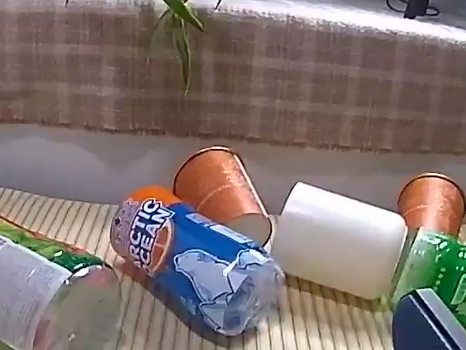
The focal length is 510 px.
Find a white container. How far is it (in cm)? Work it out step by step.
Location: (330, 240)
Endpoints: (324, 285), (352, 198)
Span in the image = sqrt((352 - 324)^2 + (285 - 198)^2) = 91 px
Real span: about 7.0 cm
Distance from the camera = focal length * real span / span in the image = 510 * 7.0 / 91 = 39.2 cm
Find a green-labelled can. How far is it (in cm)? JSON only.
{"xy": [45, 303], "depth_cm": 24.8}
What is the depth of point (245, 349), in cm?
32.1
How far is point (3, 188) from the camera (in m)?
0.542
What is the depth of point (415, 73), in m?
0.476
